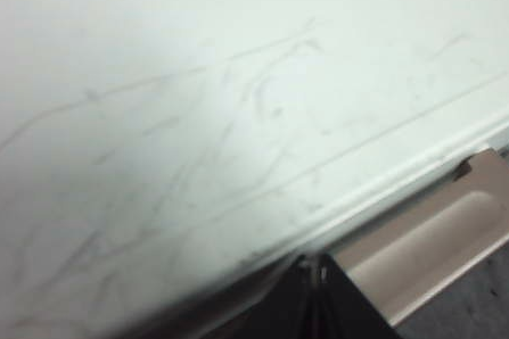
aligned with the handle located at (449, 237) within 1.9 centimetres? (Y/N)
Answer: N.
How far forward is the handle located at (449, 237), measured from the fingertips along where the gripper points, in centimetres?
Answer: 1.0 centimetres ahead.
